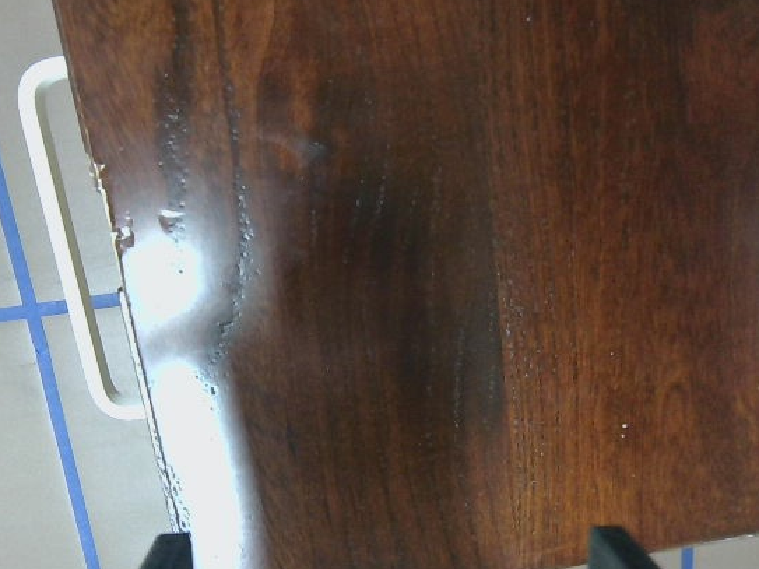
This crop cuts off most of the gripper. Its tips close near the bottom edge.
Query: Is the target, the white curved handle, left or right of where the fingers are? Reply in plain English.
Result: For alignment with the white curved handle, the direction of travel is left.
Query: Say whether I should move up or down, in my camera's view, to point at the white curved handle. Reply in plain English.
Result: In my own camera frame, to point at the white curved handle I have to go up.
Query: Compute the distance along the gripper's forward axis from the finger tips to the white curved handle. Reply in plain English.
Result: Moving straight along its axis, the tool tip reaches the level of the white curved handle after 13.5 cm.
